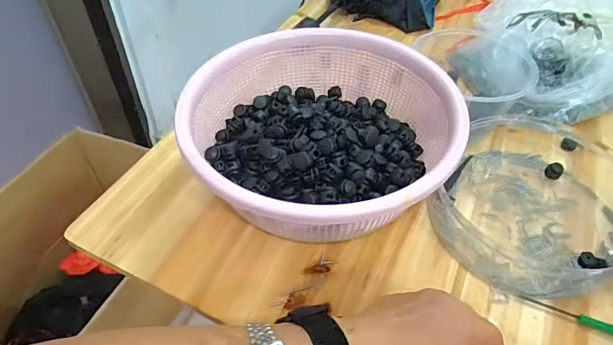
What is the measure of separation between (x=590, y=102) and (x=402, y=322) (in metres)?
0.425

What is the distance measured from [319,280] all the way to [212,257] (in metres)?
0.108

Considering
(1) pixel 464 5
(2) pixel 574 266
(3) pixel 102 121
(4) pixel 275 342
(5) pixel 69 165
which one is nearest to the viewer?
(4) pixel 275 342

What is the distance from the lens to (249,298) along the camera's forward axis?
399 mm

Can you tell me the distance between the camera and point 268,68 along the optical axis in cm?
61.9

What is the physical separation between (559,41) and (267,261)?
49.6cm

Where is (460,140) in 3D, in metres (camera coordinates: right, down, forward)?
(0.140, -0.029, 0.396)

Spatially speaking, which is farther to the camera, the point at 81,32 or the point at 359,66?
the point at 81,32

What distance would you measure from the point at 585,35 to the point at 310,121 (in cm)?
40.8

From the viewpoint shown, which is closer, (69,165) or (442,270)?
(442,270)

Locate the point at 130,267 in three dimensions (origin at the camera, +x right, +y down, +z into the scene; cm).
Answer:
(-17.1, 9.2, 42.4)

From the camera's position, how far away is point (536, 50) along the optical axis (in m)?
0.617

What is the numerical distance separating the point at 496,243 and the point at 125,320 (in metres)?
0.640

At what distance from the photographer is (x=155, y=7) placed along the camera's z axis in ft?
3.983

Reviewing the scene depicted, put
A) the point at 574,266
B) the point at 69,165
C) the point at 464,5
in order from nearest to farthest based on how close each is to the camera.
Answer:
1. the point at 574,266
2. the point at 464,5
3. the point at 69,165

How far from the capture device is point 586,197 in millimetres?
473

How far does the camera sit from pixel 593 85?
20.22 inches

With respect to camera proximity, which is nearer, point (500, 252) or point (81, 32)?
point (500, 252)

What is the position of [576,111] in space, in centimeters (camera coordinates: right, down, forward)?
(33.0, -7.4, 53.5)

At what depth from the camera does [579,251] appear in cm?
41.8

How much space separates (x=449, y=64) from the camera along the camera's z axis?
65.4 centimetres

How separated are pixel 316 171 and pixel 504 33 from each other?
1.170ft

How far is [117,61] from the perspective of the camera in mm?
1270
